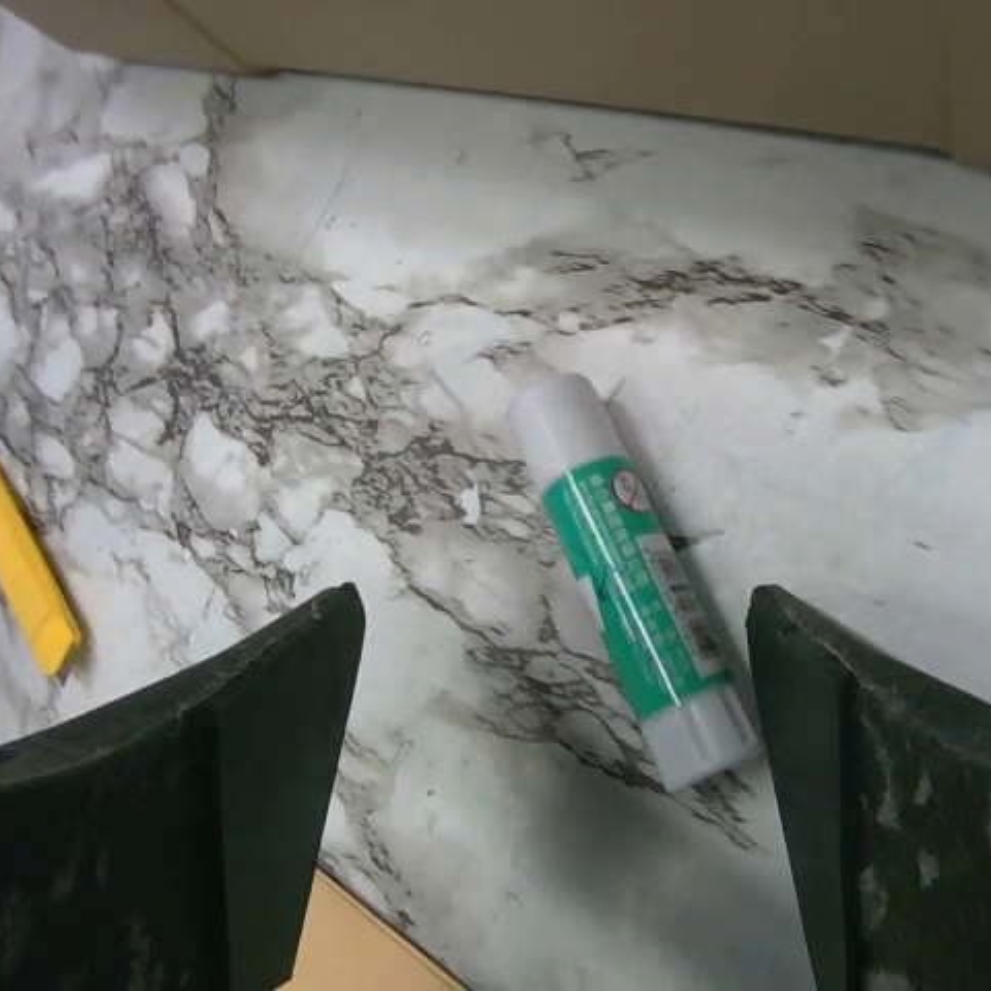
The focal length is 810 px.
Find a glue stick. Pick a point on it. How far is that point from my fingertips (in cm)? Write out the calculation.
Where the fingertips would meet: at (550, 607), depth: about 14.9 cm
Glue stick: at (624, 562), depth: about 15.1 cm
Ahead = object depth - fingertip depth = 15.1 - 14.9 = 0.2 cm
Right of the fingertips: about 1.4 cm
Down from the fingertips: about -0.8 cm
Straight-line distance = sqrt(ahead^2 + right^2 + down^2) = sqrt(0.2^2 + 1.4^2 + (-0.8)^2) = 1.6 cm
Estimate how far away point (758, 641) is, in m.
0.139
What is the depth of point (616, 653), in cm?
15.1
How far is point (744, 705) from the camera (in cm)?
15.2
